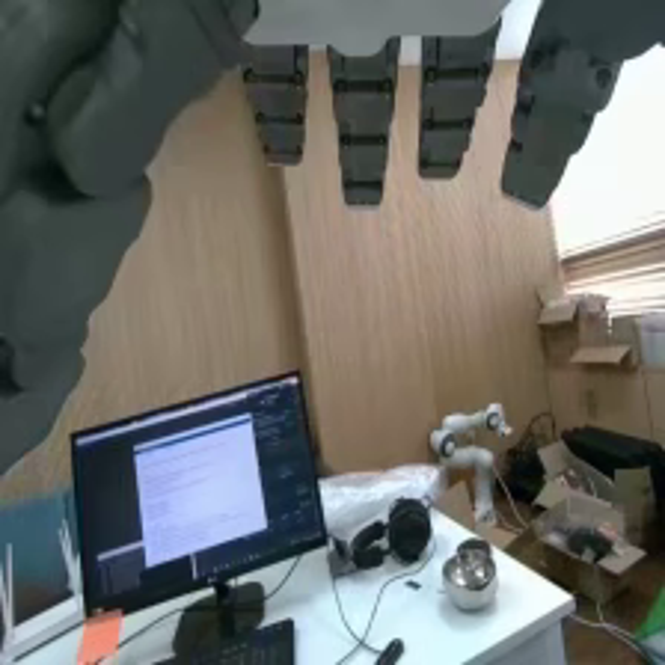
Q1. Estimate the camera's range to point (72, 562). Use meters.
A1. 1.143 meters.

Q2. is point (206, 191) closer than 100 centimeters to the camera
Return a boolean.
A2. False

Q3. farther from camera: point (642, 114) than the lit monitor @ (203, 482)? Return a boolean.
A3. True

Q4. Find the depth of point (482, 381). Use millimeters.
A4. 3064 millimeters.

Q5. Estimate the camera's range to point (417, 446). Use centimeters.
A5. 270.2 centimeters.

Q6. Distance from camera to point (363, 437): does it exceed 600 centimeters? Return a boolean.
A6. False

